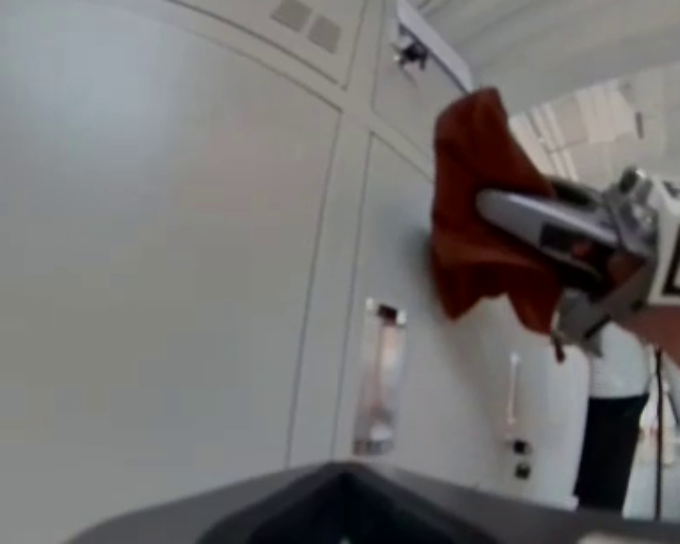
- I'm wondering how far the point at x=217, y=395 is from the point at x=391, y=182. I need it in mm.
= 207
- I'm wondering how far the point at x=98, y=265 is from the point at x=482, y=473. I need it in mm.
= 406
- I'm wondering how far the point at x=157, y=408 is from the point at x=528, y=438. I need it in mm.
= 561
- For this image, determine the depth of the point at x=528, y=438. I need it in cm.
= 36.7
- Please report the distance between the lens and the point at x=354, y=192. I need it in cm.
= 19.8
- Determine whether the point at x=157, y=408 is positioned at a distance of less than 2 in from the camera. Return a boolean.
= False
